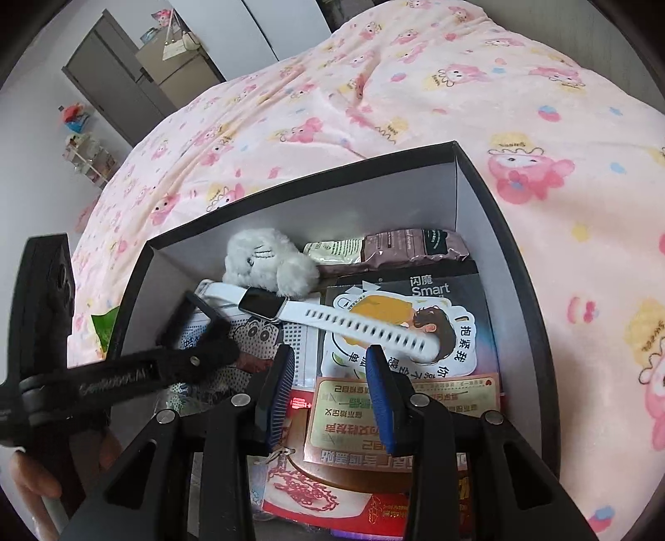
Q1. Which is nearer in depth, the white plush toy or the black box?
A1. black box

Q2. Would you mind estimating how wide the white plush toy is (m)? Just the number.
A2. 0.044

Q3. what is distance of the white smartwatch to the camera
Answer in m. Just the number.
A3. 0.162

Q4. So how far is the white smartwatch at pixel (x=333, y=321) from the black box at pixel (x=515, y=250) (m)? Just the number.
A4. 0.113

